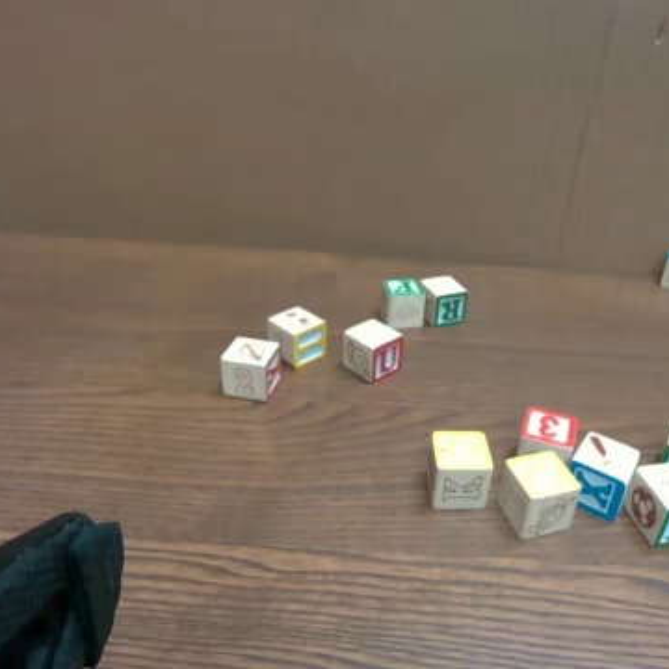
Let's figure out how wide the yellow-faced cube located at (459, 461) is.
1.3 inches.
